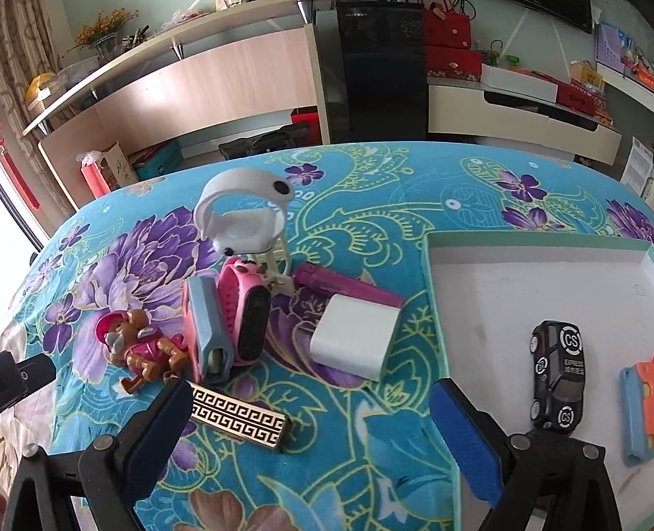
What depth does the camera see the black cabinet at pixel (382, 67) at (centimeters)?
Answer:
94.0 centimeters
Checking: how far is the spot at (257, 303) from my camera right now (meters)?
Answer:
0.158 meters
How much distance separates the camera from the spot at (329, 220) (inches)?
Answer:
10.1 inches
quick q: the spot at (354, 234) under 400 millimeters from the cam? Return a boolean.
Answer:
true
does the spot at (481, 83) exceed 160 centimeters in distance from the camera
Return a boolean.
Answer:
false
